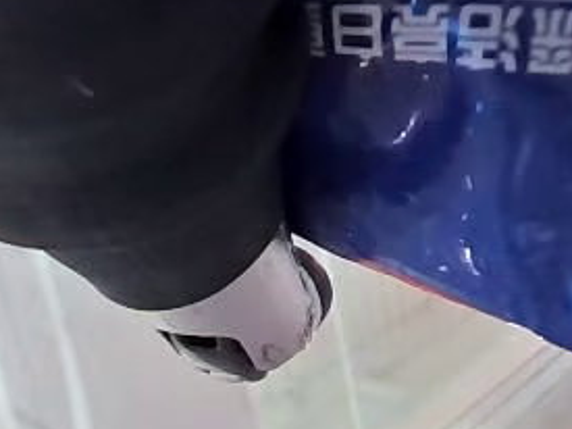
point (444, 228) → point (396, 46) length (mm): 22
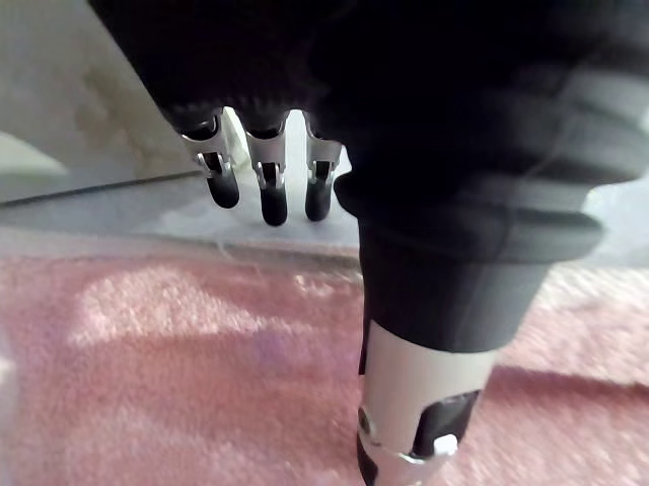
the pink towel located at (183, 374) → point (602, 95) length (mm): 158
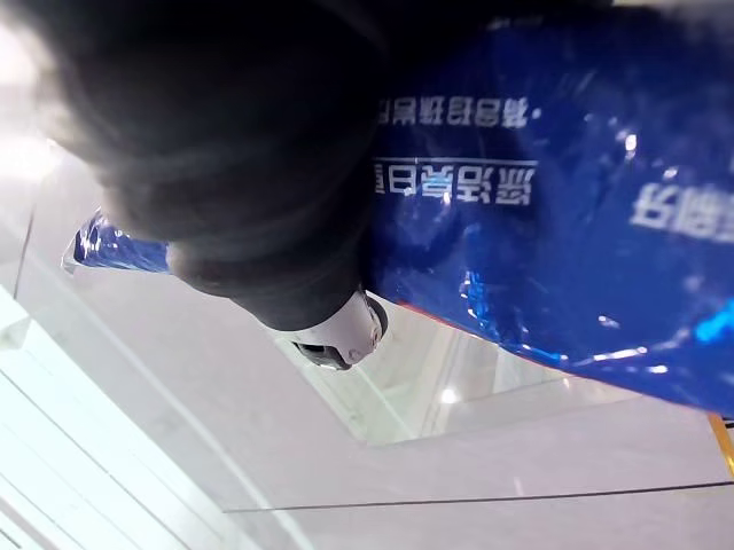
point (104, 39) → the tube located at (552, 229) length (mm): 67
